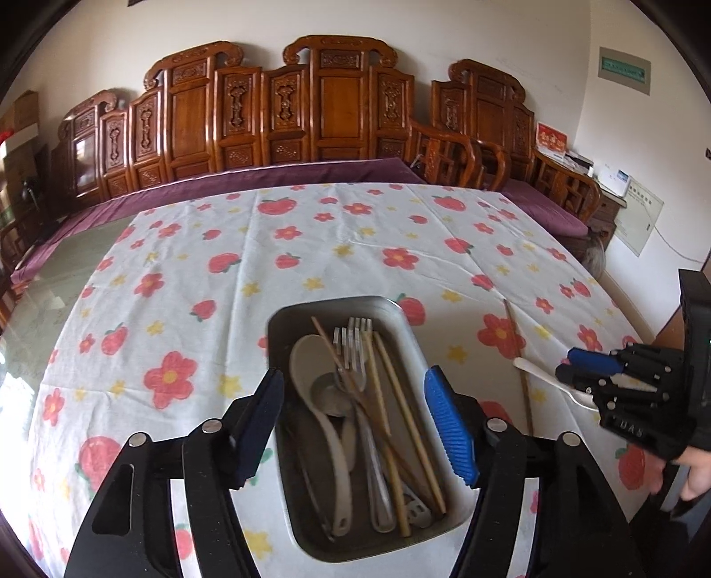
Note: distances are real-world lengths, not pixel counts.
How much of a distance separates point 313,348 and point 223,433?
16.4cm

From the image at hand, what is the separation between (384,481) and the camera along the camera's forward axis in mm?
178

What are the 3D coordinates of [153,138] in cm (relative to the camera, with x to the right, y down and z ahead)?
(-94.8, -77.4, 84.7)

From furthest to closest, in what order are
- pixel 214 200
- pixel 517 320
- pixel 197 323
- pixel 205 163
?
1. pixel 205 163
2. pixel 214 200
3. pixel 517 320
4. pixel 197 323

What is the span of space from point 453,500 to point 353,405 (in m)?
0.121

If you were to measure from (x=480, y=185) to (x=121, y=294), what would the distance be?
3.522 ft

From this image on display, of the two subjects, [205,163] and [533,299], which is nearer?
[533,299]

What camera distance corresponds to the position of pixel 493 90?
3.250 ft

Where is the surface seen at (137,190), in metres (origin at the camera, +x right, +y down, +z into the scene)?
(-1.077, -0.557, 0.946)

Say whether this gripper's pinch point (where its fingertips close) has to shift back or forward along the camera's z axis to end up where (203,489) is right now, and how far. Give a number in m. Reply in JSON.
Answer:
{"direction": "back", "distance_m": 0.082}

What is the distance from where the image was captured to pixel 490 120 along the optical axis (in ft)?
3.579

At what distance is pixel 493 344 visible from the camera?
0.950ft

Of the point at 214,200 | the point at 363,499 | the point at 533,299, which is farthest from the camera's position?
the point at 214,200

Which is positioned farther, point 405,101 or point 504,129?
point 504,129

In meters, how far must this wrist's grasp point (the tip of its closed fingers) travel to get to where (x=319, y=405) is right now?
0.103

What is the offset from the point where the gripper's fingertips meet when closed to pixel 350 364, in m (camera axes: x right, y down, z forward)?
(-0.004, 0.020, 0.110)

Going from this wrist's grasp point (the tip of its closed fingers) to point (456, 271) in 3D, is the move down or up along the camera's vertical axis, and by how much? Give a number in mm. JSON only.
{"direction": "up", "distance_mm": 80}

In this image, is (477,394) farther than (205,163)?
No

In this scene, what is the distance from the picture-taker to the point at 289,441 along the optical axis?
196 mm

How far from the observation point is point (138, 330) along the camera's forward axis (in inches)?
10.47

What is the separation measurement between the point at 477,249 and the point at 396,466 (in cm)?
37.9

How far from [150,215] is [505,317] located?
2.409 feet

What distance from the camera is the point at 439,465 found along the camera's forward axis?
0.191m

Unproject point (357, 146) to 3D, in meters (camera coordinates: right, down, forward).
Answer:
(0.011, -0.709, 1.099)

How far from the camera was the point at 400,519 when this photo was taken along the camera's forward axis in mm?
156

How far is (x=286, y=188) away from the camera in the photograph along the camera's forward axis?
0.571m

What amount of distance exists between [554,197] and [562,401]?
1382mm
